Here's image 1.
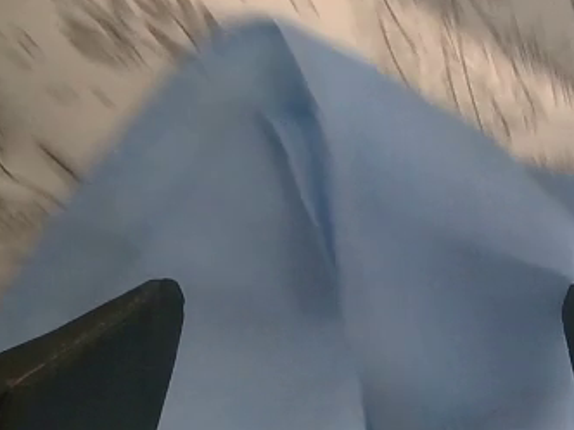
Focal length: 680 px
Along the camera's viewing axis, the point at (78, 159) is 17.6 centimetres out.
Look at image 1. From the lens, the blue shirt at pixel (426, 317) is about 18.2 centimetres away.
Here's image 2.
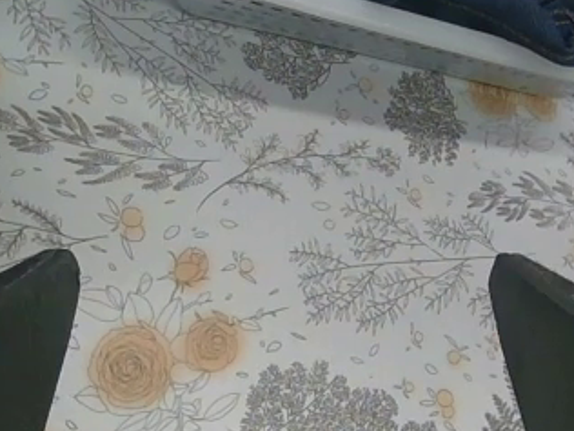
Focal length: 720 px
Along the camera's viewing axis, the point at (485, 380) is 42.0 centimetres out.
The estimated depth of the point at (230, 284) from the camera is 36.6 centimetres.
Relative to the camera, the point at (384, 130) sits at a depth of 42.5 centimetres.
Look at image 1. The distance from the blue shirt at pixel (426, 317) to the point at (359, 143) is 5.1 centimetres.
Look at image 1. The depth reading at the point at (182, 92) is 17.5 centimetres.
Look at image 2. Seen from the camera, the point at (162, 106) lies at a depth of 37.0 centimetres.
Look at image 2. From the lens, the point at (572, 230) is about 47.2 centimetres away.
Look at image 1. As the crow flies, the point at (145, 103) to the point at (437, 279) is 8.8 centimetres.
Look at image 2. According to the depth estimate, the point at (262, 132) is 39.0 centimetres from the camera.
